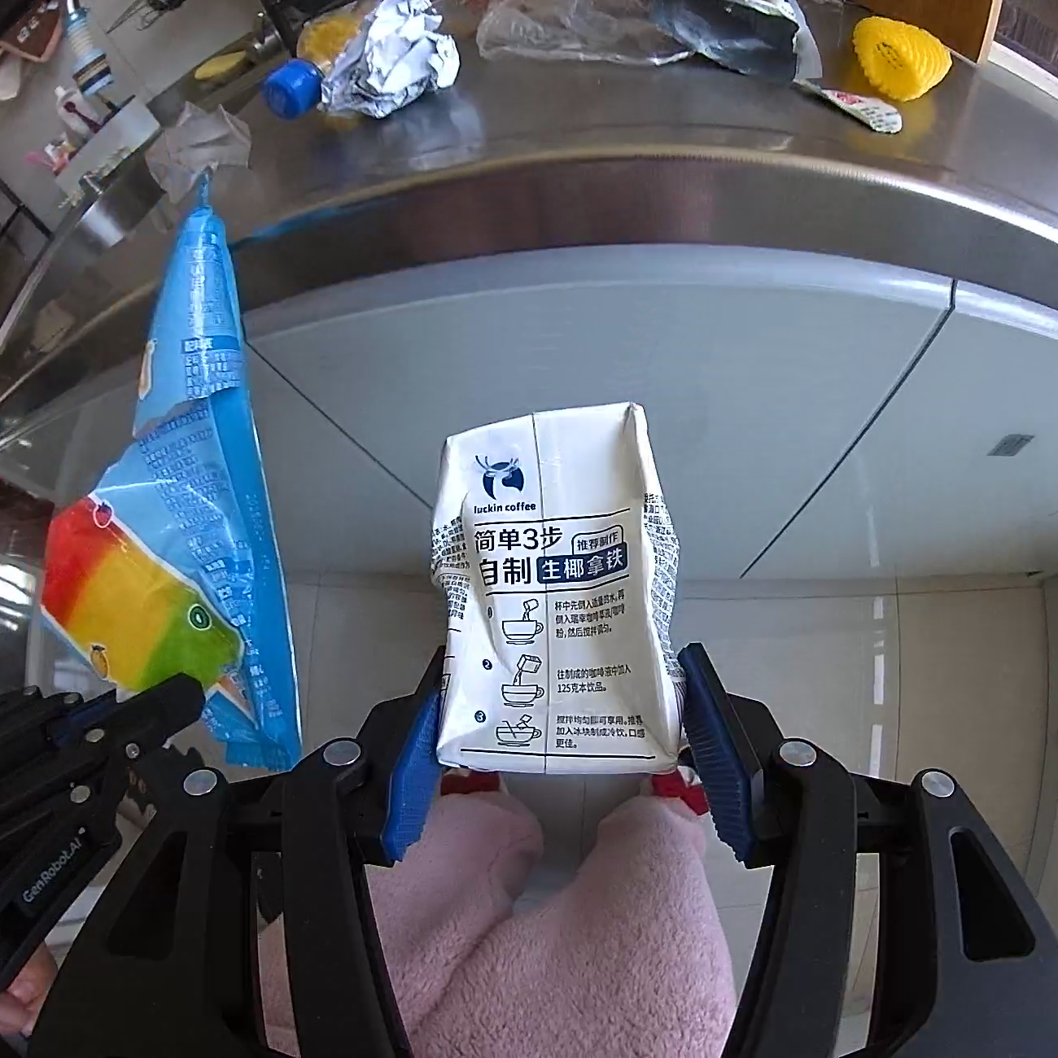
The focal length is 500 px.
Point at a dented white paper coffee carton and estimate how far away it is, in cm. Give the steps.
Position in the image: (557, 593)
Endpoints: (443, 592), (675, 588)
Span in pixels = √((675 - 443)² + (592 - 588)²) = 232 px
Real span ≈ 5.0 cm
Depth = focal length × real span / span in pixels = 500 × 5.0 / 232 = 10.8 cm
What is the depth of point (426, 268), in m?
0.177
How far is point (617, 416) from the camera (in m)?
0.112
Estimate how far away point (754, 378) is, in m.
0.251
